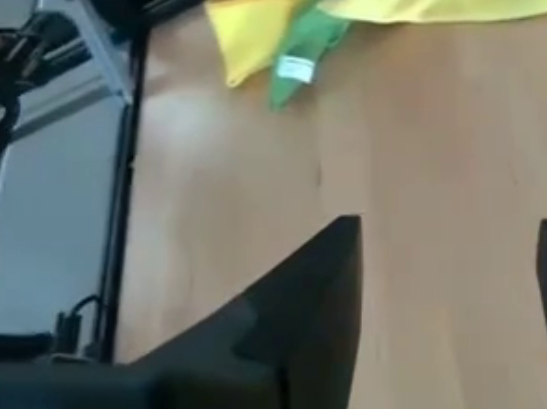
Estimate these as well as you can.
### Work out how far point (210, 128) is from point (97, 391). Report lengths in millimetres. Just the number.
615

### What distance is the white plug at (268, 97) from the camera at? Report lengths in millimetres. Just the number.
no white plug in this image

